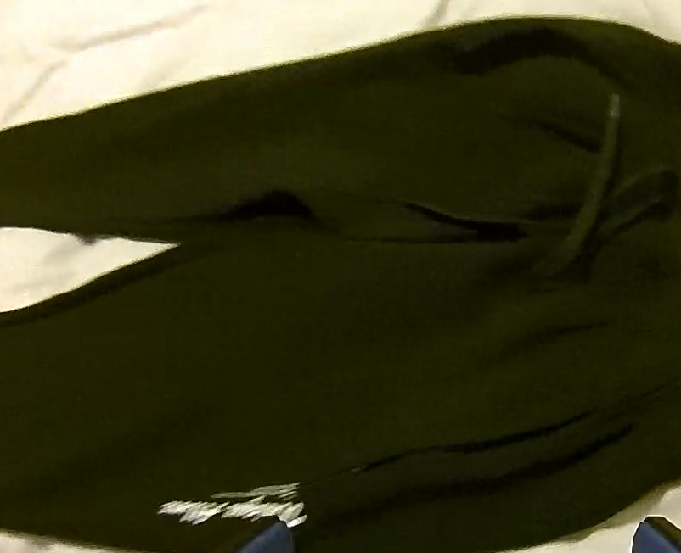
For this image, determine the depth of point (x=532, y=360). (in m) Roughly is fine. Estimated at 0.35 m.
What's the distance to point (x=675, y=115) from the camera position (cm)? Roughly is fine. I'd say 42 cm.
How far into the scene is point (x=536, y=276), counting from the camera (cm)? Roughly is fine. Estimated at 38 cm.
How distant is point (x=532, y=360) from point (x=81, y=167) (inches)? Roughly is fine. I'd say 20 in.
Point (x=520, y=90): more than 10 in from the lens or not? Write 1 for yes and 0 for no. 1
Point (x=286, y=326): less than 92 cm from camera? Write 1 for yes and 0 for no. 1
